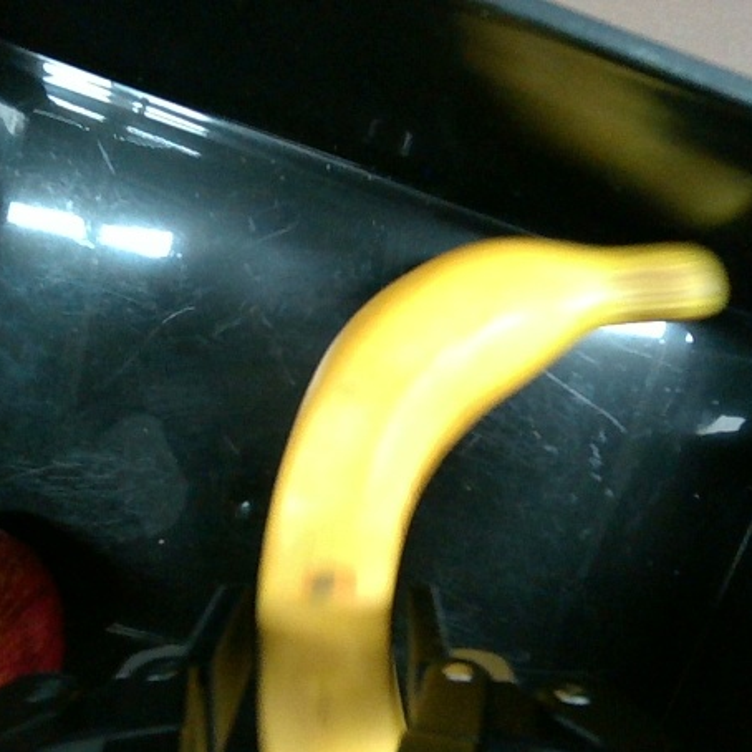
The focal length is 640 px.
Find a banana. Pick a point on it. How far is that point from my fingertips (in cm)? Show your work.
Where the fingertips would meet: pixel (326, 647), depth ≈ 16.4 cm
Banana: pixel (378, 481), depth ≈ 12.7 cm
Forward = object depth - fingertip depth = 12.7 - 16.4 = -3.7 cm
Right of the fingertips ≈ 1.3 cm
Down from the fingertips ≈ -4.7 cm
Total distance = sqrt(forward^2 + right^2 + down^2) = sqrt((-3.7)^2 + 1.3^2 + (-4.7)^2) = 6.1 cm
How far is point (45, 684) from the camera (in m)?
0.110
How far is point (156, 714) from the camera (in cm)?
10.2
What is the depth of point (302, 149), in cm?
18.5
